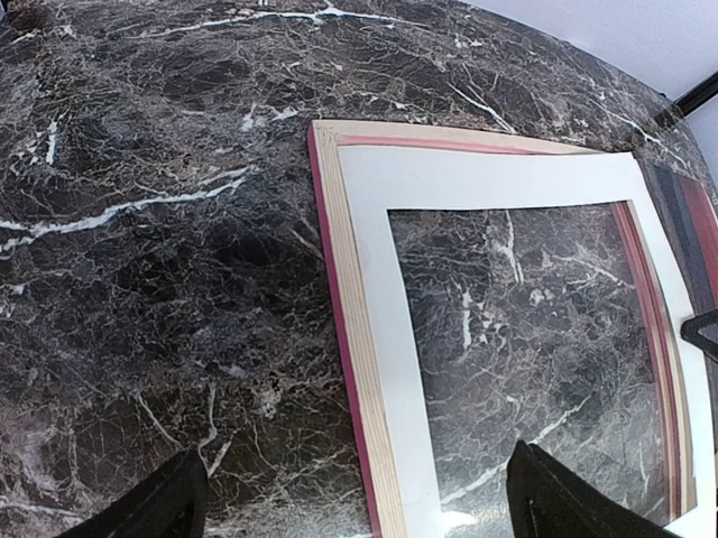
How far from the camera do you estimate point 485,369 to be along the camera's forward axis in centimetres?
24.4

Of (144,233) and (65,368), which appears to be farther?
(144,233)

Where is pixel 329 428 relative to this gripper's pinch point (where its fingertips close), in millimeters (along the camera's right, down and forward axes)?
(-14, 36, 115)

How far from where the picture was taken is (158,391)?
0.19 m

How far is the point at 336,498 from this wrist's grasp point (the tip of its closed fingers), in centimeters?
12.9

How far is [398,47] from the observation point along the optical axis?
320 millimetres

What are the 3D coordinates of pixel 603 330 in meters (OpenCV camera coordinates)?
(0.223, 0.053, 0.286)

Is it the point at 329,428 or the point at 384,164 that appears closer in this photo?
the point at 329,428

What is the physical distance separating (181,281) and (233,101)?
0.454 ft

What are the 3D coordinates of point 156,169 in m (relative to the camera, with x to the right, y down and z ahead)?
(-0.126, -0.066, 0.224)

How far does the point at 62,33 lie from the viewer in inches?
9.22

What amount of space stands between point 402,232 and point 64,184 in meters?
0.23

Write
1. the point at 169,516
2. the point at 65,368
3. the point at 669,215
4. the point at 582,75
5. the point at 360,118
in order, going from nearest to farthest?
the point at 169,516, the point at 65,368, the point at 360,118, the point at 669,215, the point at 582,75

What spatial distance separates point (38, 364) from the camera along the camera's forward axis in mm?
170

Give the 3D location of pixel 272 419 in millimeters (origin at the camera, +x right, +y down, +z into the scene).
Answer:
(-43, 83, 200)

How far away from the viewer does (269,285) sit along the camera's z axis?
22.3 centimetres

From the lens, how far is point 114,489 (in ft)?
0.54

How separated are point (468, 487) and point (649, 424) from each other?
221 mm

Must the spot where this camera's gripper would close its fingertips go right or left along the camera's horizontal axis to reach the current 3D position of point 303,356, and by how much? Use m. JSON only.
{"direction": "left", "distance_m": 0.029}

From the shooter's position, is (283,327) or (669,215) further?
(669,215)

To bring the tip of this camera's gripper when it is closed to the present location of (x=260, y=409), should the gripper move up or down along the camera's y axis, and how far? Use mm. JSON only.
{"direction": "down", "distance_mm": 23}

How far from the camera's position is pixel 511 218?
290 mm

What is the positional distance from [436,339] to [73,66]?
35.4 centimetres

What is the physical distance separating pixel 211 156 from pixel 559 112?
0.36m

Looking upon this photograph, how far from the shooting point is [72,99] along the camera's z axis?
0.22 metres

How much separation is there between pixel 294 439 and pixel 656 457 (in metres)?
0.36

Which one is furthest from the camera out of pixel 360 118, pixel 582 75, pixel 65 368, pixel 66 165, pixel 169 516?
pixel 582 75
